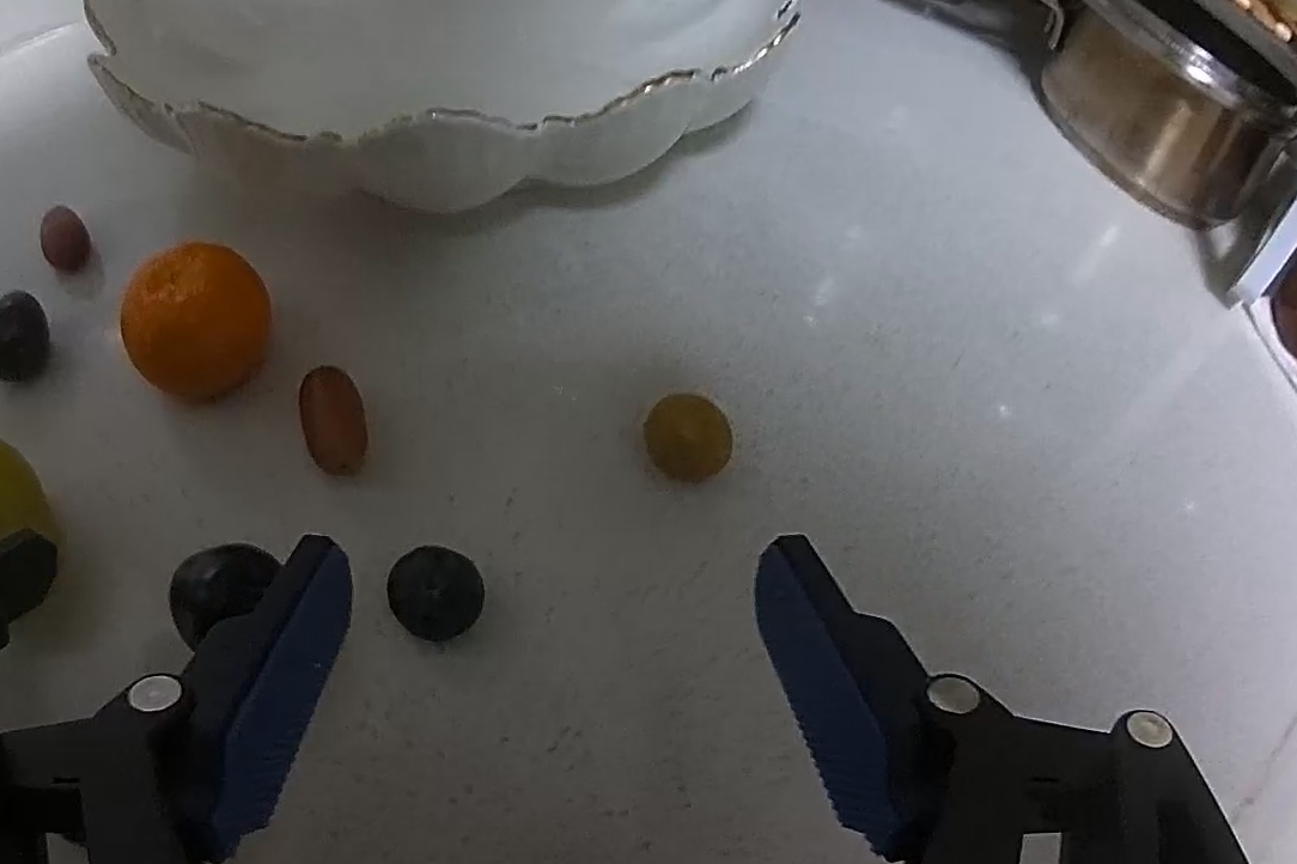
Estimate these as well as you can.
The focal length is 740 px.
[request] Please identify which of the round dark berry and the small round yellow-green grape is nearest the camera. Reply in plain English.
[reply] Of the round dark berry and the small round yellow-green grape, the lower depth value goes to the round dark berry.
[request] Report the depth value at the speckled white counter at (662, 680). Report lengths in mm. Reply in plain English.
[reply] Relative to the camera, the speckled white counter sits at a depth of 157 millimetres.
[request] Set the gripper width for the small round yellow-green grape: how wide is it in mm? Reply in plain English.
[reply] The breadth of the small round yellow-green grape is about 23 millimetres.
